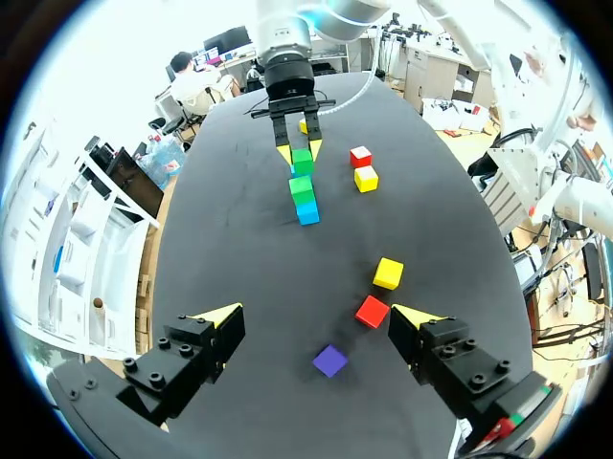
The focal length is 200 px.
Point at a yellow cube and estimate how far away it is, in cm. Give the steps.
Pixel: (389, 272)
Edges: (384, 288), (393, 260)
Apparent size = √((393 - 384)² + (288 - 260)²) = 29 px
True size ≈ 3.7 cm
Distance = focal length · true size / apparent size = 200 · 3.7 / 29 = 25.5 cm
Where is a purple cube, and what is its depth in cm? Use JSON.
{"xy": [329, 360], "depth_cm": 20.0}
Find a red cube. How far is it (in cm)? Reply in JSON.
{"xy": [373, 311], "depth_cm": 22.1}
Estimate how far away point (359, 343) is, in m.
0.228
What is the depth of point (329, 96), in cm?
52.7
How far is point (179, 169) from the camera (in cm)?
164.0
